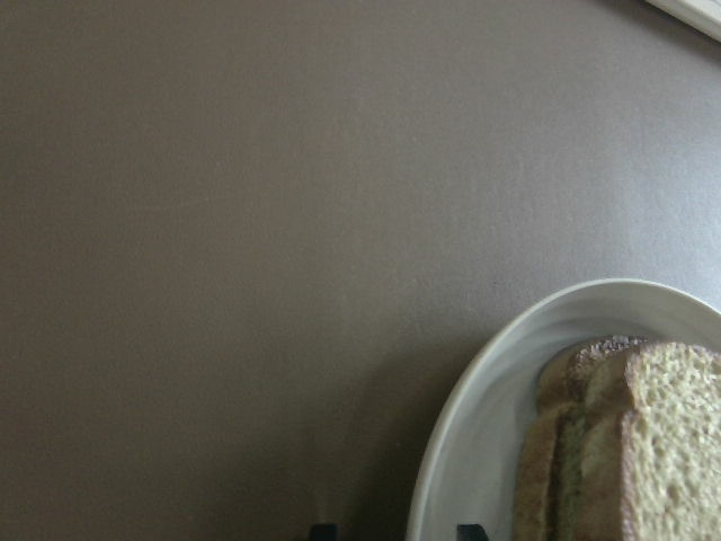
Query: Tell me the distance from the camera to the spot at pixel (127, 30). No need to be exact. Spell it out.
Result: one hundred seventy-four millimetres
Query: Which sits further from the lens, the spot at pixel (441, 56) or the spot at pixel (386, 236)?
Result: the spot at pixel (441, 56)
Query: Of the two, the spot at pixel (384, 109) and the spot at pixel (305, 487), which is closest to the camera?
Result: the spot at pixel (305, 487)
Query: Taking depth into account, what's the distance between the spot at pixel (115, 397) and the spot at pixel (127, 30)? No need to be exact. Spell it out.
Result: one hundred nineteen millimetres
